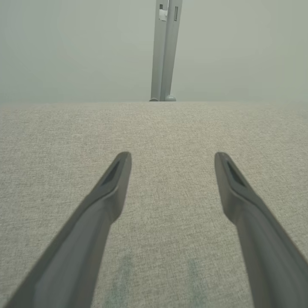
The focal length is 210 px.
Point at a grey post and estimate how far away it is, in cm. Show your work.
Location: (164, 51)
Endpoints: (153, 49), (175, 51)
Size in pixels = sqrt((175 - 153)**2 + (51 - 49)**2) = 22 px
True size ~ 6.6 cm
Distance = focal length * true size / size in pixels = 210 * 6.6 / 22 = 63.0 cm
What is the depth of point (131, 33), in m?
0.554
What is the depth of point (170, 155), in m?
0.231
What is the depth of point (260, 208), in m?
0.076
